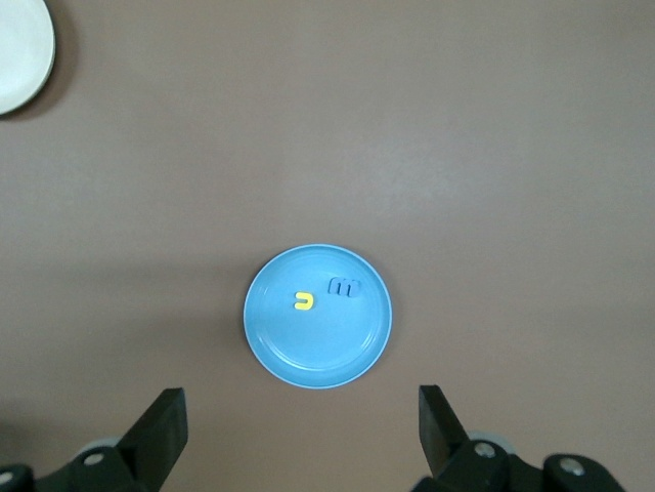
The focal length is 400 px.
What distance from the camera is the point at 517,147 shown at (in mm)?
538

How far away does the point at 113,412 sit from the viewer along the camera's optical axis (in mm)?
562

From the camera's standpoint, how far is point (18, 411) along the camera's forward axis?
1.839ft

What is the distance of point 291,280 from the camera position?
54.2 cm

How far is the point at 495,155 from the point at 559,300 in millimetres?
224

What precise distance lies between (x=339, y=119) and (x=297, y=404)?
1.318ft

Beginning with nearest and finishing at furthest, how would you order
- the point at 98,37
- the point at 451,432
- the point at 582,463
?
the point at 582,463, the point at 451,432, the point at 98,37

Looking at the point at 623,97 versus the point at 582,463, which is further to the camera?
the point at 623,97

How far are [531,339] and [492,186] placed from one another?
0.225 m

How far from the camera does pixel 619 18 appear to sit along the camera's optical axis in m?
0.526

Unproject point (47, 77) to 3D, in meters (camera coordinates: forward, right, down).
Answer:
(0.513, -0.369, -0.222)

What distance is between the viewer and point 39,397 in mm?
559

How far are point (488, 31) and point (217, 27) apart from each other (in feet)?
1.187

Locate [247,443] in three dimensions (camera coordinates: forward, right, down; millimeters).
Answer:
(569, -120, 282)

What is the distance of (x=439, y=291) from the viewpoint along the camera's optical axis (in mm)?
553

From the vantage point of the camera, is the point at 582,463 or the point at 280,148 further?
the point at 280,148

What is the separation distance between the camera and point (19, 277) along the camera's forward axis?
54.5 cm

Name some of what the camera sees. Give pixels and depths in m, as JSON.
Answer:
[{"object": "blue plate", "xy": [307, 359], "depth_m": 0.552}, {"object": "cream plate", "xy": [20, 51], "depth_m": 0.516}]
